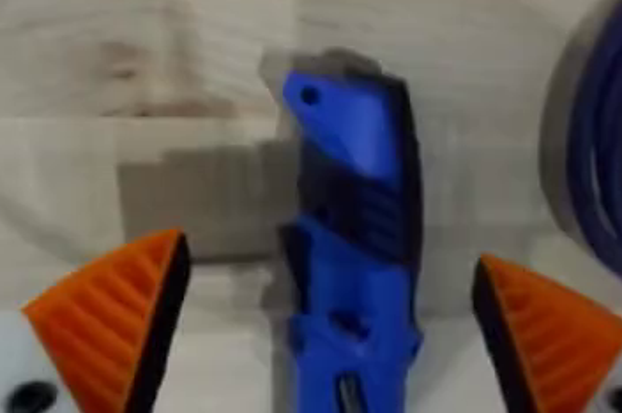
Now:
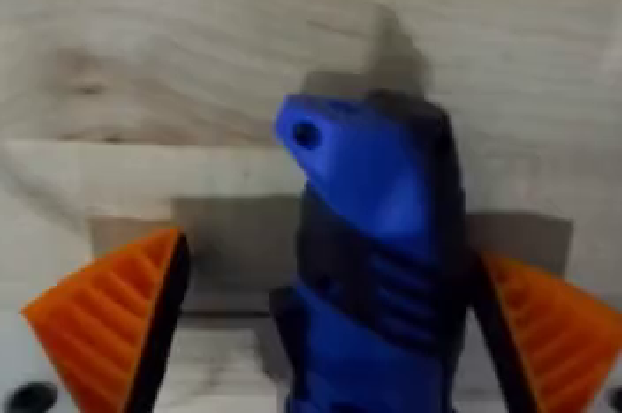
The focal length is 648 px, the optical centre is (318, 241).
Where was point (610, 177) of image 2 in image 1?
[516, 132]
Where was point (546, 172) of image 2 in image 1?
[471, 130]
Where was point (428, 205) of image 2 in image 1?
[399, 147]
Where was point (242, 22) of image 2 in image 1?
[249, 19]
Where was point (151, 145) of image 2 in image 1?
[174, 118]
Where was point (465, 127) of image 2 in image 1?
[413, 98]
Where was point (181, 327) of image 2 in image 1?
[193, 272]
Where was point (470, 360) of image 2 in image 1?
[422, 284]
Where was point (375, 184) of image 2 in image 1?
[362, 132]
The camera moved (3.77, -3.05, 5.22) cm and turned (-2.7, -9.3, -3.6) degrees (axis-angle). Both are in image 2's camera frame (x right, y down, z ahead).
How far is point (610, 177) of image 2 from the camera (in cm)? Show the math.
Match in image 1: (516, 132)
Lens distortion: small
Corrected for the turn = (516, 132) rotated by (2.7, 9.3, 3.6) degrees = (649, 109)
Parallax in y = 109 - 177 = -68 px
Pixels from centre = 109 - 241 = -132 px
Depth = (focal length * move down - pixels from centre * move ahead) / parallax = (648 * (-3.05) - (-132) * 5.22) / (-68) = (-1976.4 - (-689.04)) / (-68) = -1287.36 / (-68) = 18.9 cm
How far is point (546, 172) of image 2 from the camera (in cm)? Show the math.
Match in image 1: (471, 130)
Lens distortion: small
Corrected for the turn = (471, 130) rotated by (2.7, 9.3, 3.6) degrees = (598, 105)
Parallax in y = 105 - 172 = -67 px
Pixels from centre = 105 - 241 = -136 px
Depth = (focal length * move down - pixels from centre * move ahead) / parallax = (648 * (-3.05) - (-136) * 5.22) / (-67) = (-1976.4 - (-709.92)) / (-67) = -1266.48 / (-67) = 18.9 cm
